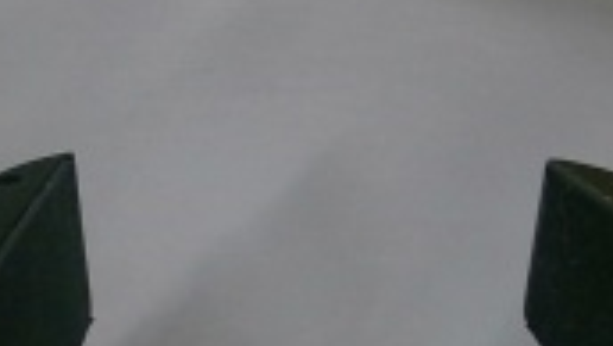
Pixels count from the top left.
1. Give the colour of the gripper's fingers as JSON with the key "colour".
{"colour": "black"}
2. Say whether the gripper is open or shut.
Open
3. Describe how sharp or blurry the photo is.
Soft and slightly blurry
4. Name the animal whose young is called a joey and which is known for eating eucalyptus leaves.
That animal is the koala.
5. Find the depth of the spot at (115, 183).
151 millimeters
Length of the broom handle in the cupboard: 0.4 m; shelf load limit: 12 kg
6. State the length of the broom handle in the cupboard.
0.4 m
